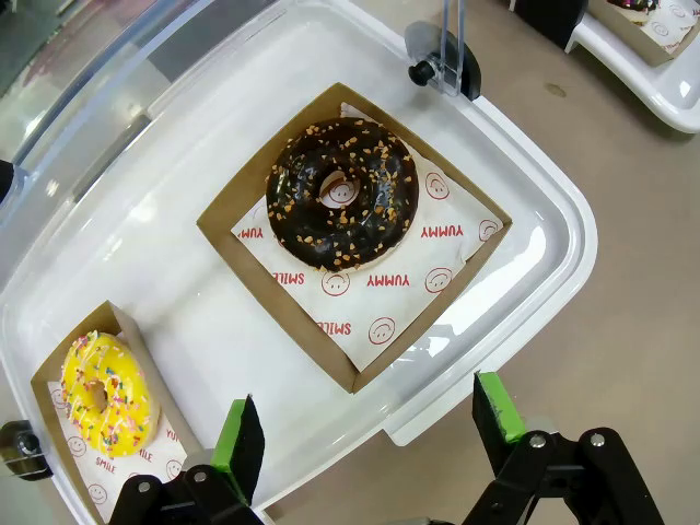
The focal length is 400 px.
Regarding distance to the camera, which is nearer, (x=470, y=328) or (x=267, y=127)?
(x=470, y=328)

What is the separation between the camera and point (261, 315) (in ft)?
0.830

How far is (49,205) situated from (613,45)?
48.5 cm

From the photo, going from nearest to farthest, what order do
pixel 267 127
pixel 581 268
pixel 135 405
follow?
pixel 581 268, pixel 135 405, pixel 267 127

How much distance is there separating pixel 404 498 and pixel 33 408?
0.324 metres

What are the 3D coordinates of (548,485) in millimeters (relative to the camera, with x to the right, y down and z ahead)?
(53, 58, 84)

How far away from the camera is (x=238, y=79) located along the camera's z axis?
286mm

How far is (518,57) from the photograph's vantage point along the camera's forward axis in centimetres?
25.5

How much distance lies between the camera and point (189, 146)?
28.4cm

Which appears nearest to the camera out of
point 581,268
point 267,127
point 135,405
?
point 581,268

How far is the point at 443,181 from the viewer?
0.234 m

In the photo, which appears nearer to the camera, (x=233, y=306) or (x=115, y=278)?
(x=233, y=306)

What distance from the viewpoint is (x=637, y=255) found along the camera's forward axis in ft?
0.724

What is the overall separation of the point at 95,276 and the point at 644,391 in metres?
0.426

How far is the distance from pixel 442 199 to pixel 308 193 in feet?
0.271

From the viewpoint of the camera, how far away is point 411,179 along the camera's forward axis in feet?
0.710

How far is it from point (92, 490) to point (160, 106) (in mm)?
323

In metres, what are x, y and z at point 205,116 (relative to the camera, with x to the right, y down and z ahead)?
(-0.115, -0.120, 0.286)

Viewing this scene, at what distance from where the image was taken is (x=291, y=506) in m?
0.236

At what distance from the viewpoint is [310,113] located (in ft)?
0.781

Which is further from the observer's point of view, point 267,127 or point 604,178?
point 267,127

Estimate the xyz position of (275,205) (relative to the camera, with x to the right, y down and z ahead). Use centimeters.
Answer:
(-4.4, -3.7, 23.0)

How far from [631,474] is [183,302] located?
0.271 m
